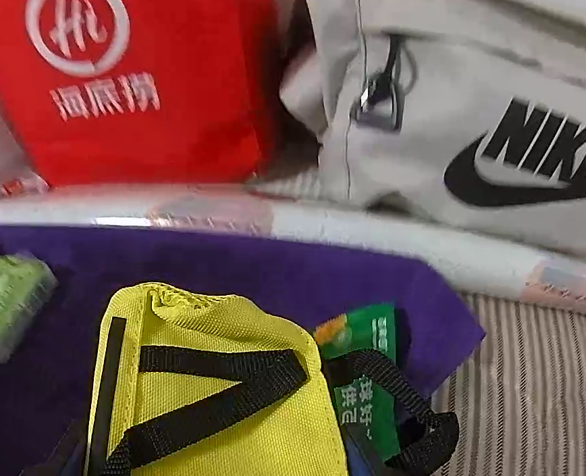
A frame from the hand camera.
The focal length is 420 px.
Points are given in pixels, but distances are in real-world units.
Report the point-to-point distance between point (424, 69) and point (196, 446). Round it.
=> 0.23 m.
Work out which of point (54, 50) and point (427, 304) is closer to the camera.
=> Point (427, 304).
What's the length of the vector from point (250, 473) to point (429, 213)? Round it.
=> 0.21 m.
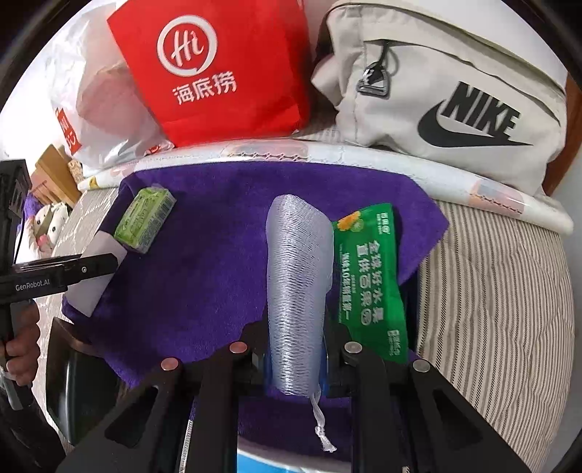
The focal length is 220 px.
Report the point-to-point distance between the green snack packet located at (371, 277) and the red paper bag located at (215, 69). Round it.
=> 0.27 m.
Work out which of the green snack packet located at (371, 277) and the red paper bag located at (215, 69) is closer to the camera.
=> The green snack packet.
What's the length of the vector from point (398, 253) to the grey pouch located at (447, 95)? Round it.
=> 0.16 m.
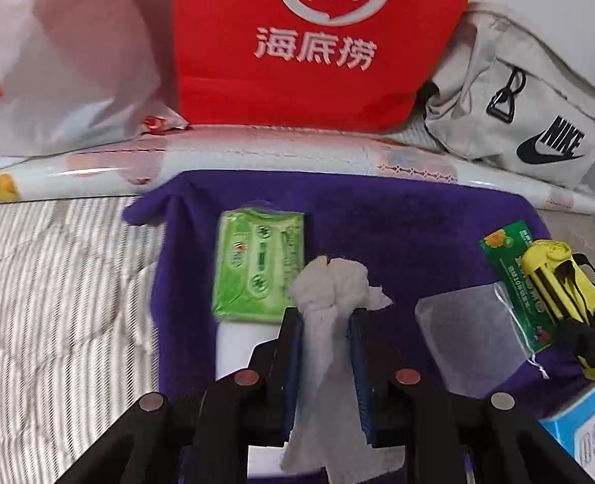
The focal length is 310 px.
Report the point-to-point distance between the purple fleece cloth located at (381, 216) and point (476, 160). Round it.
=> 0.16 m.
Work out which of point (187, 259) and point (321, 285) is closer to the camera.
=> Point (321, 285).
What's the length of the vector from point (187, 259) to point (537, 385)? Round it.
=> 0.30 m.
